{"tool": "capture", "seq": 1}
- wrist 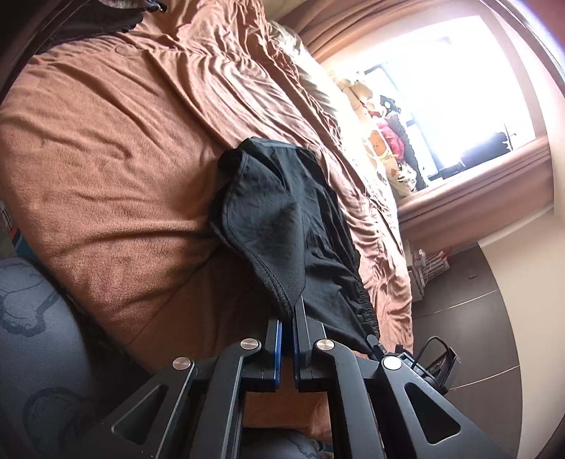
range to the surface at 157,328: 138 millimeters
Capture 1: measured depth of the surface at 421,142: 1922 millimeters
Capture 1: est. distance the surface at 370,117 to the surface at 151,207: 1886 millimeters
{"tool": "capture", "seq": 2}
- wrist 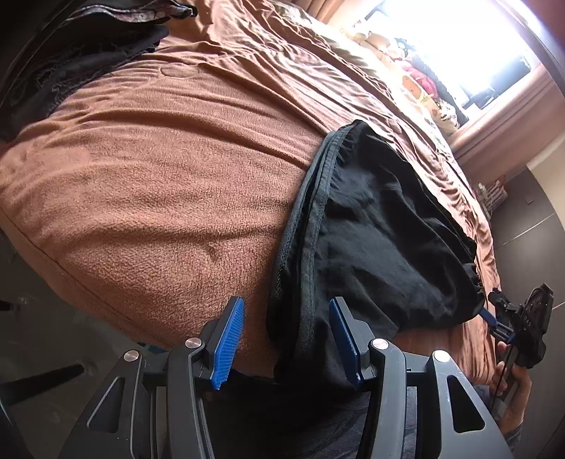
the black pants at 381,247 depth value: 190 millimeters
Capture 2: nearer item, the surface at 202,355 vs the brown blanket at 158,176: The surface at 202,355
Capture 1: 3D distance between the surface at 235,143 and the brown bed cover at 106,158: 200 millimeters
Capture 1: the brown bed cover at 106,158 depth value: 145 millimeters
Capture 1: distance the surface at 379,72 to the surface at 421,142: 922 millimeters
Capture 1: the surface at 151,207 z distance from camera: 177 millimeters
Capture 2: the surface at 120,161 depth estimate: 113 millimeters
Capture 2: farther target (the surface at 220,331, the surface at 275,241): The surface at 275,241
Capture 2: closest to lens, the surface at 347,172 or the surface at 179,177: The surface at 179,177
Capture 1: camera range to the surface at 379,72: 1603 millimeters
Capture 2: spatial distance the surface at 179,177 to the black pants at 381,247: 180 millimeters
